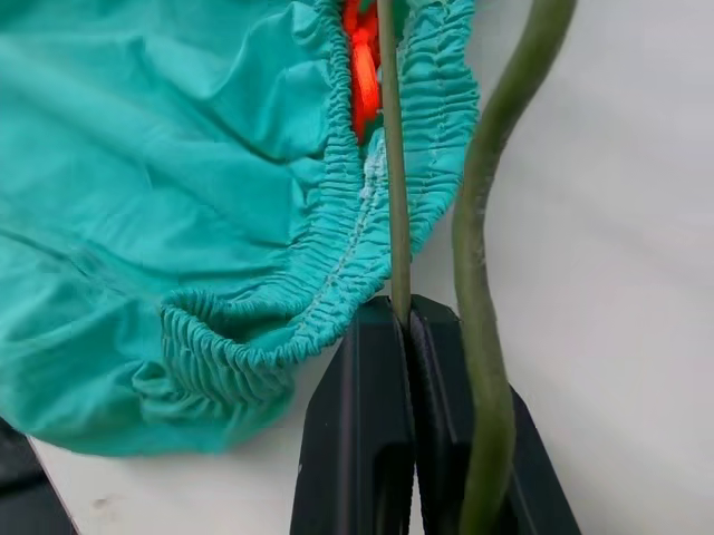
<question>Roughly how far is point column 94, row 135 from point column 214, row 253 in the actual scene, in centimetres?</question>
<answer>Just about 7.0 centimetres.</answer>
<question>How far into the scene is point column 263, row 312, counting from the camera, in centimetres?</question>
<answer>Around 10.9 centimetres.</answer>
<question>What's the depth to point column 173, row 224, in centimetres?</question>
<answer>13.4 centimetres.</answer>
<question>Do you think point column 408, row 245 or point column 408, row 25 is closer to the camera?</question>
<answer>Should be point column 408, row 245.</answer>
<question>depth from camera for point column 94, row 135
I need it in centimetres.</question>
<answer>I'd say 15.1 centimetres.</answer>
